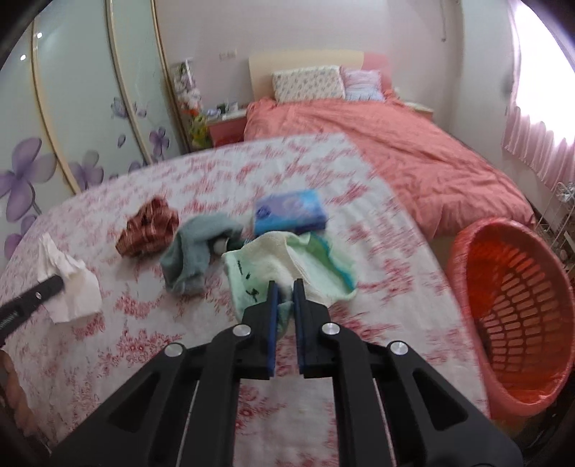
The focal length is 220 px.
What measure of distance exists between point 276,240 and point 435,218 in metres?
0.651

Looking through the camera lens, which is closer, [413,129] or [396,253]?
[396,253]

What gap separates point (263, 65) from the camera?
5.595ft

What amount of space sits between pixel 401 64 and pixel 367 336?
286.4cm

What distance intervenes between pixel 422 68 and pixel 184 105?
109.32 inches

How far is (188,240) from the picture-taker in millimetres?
173

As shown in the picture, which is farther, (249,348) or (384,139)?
(384,139)

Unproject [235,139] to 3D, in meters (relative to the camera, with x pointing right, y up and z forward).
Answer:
(-0.480, 0.894, 1.909)

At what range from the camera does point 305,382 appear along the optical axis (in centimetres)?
12.4

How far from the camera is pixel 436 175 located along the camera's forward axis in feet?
2.387

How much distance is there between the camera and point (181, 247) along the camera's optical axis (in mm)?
176

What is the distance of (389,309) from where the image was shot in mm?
155

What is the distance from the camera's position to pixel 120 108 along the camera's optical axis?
3.617 feet

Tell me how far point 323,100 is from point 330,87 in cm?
16.9

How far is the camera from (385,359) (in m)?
0.063

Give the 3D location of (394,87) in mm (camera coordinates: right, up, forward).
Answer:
(1260, 1717, 1921)

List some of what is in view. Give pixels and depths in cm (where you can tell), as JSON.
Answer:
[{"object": "orange basket", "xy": [518, 305]}, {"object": "pale green cloth", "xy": [288, 262], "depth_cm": 13.6}, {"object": "orange cover", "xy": [395, 144], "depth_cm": 100.7}, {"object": "blue tissue pack", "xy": [289, 212], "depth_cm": 22.0}]

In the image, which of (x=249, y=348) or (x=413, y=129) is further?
(x=413, y=129)
